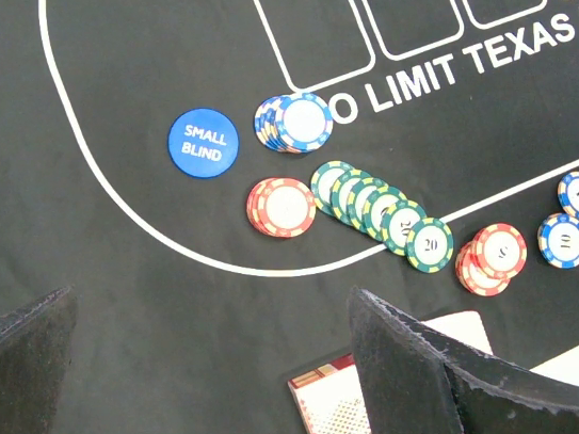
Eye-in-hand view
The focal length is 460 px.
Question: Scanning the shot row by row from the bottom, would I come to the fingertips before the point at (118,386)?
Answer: No.

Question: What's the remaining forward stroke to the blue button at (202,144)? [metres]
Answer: Around 0.171 metres.

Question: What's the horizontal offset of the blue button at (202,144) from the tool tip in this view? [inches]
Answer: 0.6 inches to the left.

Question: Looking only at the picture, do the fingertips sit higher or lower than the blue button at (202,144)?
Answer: Lower.

